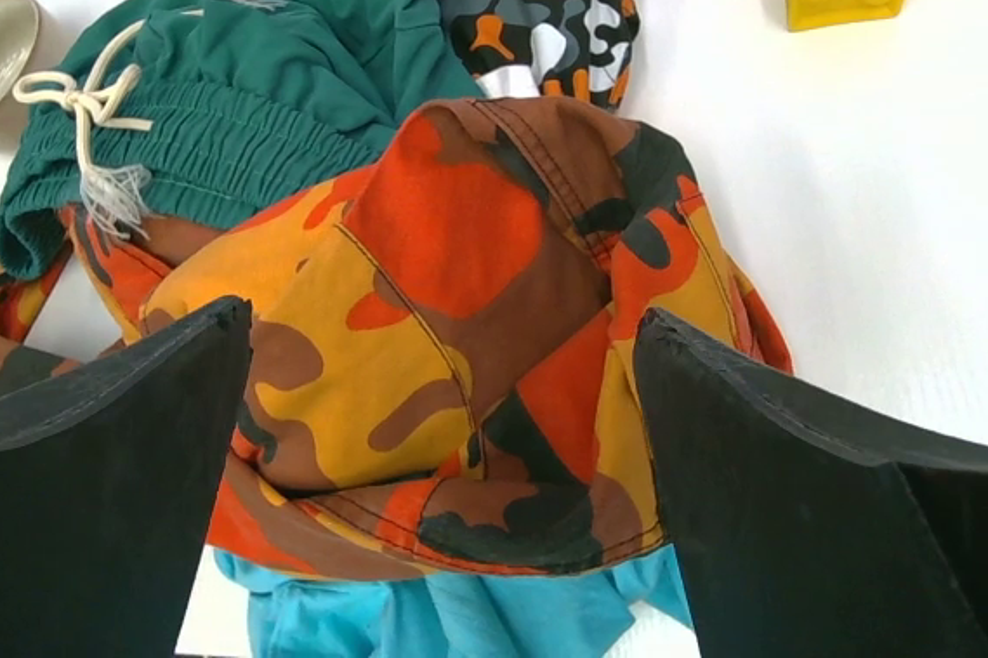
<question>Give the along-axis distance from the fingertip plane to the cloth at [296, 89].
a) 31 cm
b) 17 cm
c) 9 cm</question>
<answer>b) 17 cm</answer>
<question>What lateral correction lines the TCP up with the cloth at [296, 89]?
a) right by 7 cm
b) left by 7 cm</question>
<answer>b) left by 7 cm</answer>
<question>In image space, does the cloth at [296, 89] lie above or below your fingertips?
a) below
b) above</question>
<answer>b) above</answer>
